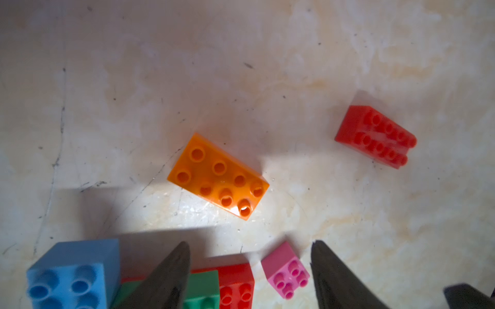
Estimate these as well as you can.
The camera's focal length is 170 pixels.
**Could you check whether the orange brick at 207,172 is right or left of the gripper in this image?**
Left

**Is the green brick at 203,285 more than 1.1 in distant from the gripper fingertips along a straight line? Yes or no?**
Yes

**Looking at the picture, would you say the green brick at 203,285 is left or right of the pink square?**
Left

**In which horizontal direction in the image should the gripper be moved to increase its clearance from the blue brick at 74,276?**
Right

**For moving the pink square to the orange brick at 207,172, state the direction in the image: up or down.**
Up

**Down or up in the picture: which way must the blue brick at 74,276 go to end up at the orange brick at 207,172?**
Up

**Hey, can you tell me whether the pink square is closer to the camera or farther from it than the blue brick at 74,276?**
Farther

